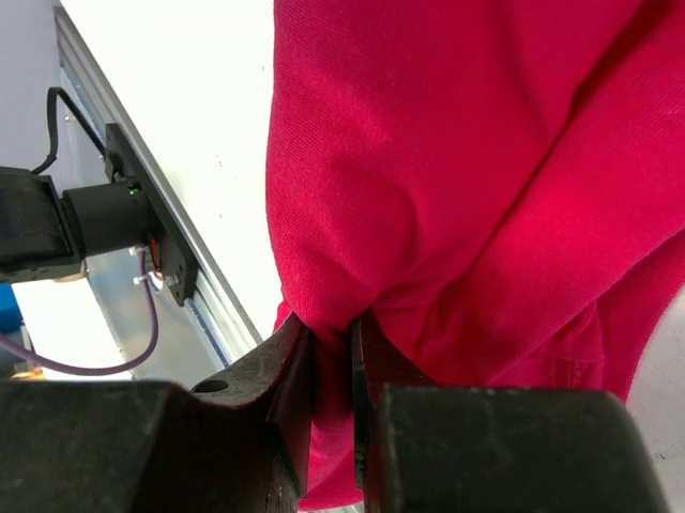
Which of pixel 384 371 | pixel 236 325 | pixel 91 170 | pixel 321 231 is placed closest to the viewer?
pixel 384 371

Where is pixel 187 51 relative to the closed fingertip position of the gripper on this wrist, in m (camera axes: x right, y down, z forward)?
(-0.101, -0.150, 0.121)

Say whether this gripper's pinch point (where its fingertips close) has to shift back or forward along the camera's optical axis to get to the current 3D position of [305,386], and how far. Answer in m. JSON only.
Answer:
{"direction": "back", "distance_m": 0.051}

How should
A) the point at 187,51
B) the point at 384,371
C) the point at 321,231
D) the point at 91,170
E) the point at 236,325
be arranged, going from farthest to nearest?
the point at 91,170
the point at 236,325
the point at 187,51
the point at 321,231
the point at 384,371

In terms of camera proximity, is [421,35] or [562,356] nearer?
[421,35]

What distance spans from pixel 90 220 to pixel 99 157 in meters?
0.22

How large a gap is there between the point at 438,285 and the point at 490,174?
4.0 centimetres

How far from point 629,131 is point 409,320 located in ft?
0.26

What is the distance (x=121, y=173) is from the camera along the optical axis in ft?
1.39

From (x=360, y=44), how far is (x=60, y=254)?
348 millimetres

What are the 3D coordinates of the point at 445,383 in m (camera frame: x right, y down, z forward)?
(0.033, 0.044, 0.144)

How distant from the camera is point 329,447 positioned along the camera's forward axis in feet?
0.41

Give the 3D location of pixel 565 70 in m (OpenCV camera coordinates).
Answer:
(0.051, -0.044, 0.098)

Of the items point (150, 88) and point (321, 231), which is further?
point (150, 88)

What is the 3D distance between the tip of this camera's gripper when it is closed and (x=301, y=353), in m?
0.06

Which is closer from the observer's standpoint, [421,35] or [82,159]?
[421,35]

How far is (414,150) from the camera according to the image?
0.10 m

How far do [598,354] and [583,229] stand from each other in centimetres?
3.9

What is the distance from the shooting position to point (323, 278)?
11.0cm

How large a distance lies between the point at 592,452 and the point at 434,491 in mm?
12

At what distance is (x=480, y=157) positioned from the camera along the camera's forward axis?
4.24 inches

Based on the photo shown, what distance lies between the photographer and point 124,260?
56.6cm

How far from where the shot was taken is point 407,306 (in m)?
0.14

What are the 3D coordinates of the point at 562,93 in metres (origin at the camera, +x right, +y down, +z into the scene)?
(0.052, -0.039, 0.102)

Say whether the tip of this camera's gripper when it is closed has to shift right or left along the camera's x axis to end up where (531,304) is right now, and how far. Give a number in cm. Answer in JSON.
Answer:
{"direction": "right", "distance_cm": 5.7}

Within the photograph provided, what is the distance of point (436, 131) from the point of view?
100 mm

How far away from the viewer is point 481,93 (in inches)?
3.92
